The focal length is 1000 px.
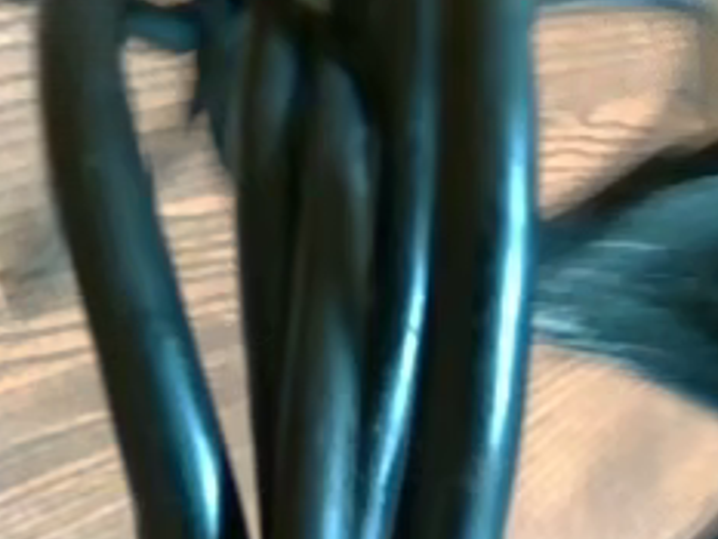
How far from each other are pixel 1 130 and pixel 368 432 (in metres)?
0.306

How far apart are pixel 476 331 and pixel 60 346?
319 millimetres

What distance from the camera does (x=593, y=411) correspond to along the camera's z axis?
73.2cm

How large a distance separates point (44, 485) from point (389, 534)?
1.038 feet

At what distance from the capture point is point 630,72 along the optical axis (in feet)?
2.579

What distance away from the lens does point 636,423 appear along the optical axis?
79.4cm

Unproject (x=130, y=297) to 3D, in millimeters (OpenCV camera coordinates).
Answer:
(-16, 2, 70)

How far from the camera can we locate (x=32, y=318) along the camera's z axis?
0.355 meters

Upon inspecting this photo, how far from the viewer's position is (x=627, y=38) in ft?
2.579

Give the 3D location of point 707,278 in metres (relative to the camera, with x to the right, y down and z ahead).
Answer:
(0.052, 0.001, 0.151)

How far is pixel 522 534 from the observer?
0.646m

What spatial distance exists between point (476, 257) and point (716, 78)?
3.042 ft

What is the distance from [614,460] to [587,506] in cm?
5.6

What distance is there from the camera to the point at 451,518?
69mm

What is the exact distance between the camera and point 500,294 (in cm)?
7.0

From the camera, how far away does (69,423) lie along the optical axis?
1.206 feet

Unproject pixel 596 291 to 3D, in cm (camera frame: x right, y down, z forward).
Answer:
(3.4, 0.3, 14.6)
